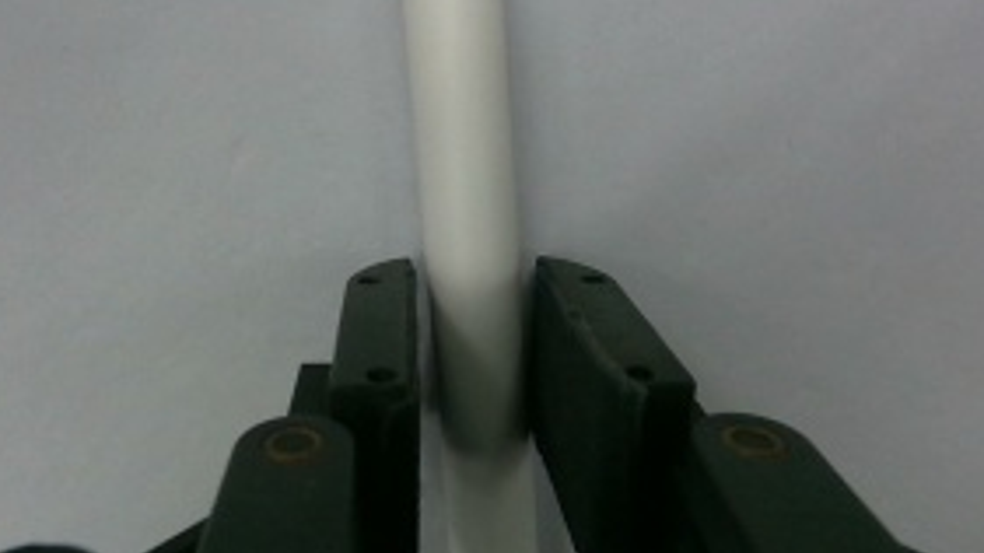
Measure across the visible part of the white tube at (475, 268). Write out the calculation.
Actual span: about 1.1 cm
Endpoints: (426, 272), (521, 265)
Span in the image = sqrt((521 - 426)^2 + (272 - 265)^2) = 95 px
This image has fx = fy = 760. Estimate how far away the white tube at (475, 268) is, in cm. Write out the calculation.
Distance from the camera = focal length * actual span / span in the image = 760 * 1.1 / 95 = 8.8 cm
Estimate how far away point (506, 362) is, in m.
0.092
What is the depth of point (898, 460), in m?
0.111
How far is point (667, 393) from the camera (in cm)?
6.8
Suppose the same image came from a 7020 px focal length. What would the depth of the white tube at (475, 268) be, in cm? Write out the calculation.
Distance from the camera = focal length * actual span / span in the image = 7020 * 1.1 / 95 = 81.3 cm
